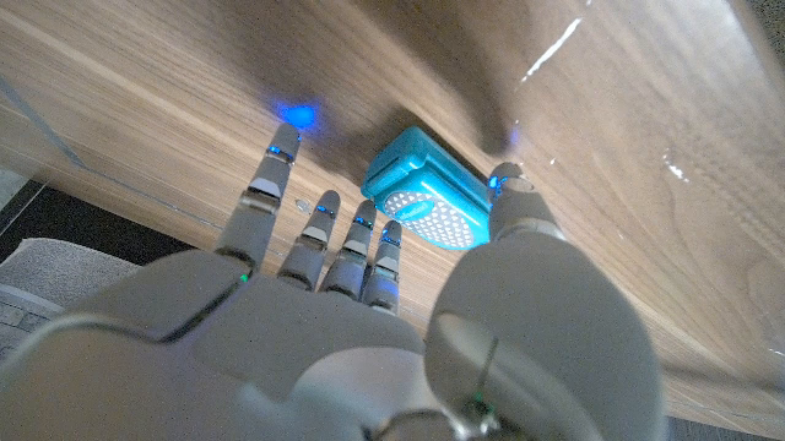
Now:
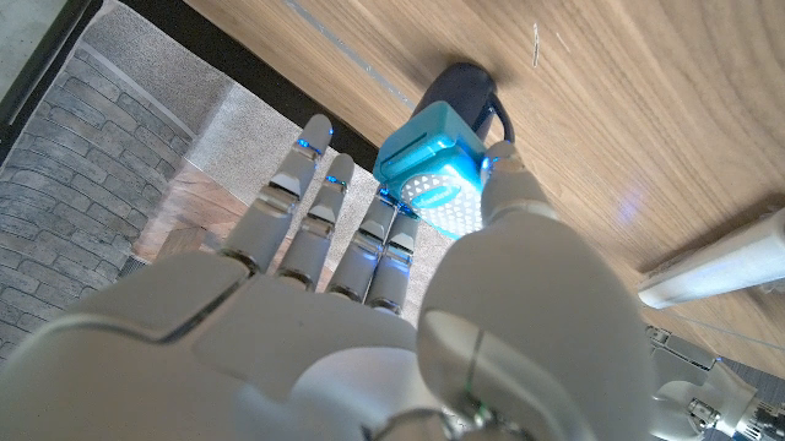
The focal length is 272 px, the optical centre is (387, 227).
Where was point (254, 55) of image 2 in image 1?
[179, 241]
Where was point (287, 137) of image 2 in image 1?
hidden
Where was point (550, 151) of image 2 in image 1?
[431, 297]
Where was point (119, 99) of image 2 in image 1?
[22, 322]
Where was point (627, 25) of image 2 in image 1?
[427, 250]
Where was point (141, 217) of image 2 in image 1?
out of view
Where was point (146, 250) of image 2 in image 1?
out of view
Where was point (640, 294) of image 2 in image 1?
hidden
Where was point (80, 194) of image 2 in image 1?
out of view
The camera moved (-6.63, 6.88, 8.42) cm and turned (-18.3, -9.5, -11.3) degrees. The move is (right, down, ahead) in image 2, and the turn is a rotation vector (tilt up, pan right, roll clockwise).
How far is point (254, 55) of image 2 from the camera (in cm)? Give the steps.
Same point in image 1: (179, 241)
Lens distortion: small, but non-square pixels can throw off triangulation
Depth by eye: about 54.4 cm
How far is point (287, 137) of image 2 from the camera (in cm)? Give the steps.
Same point in image 1: hidden, so can't triangulate
Depth by eye: about 53.7 cm
